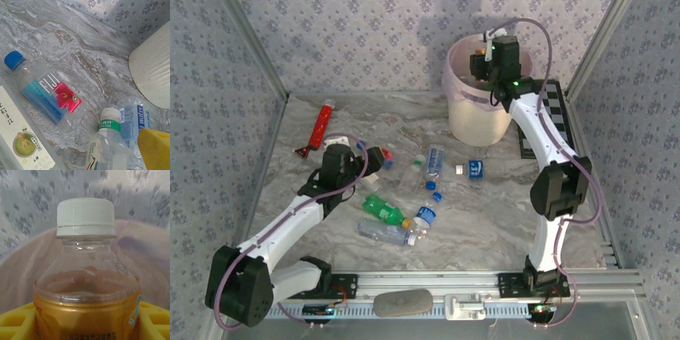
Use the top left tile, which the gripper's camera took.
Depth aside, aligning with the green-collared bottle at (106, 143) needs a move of 0.066 m right and 0.116 m down.
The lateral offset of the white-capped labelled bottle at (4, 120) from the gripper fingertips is 0.077 m left.
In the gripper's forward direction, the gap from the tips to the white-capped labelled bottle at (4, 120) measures 0.063 m.
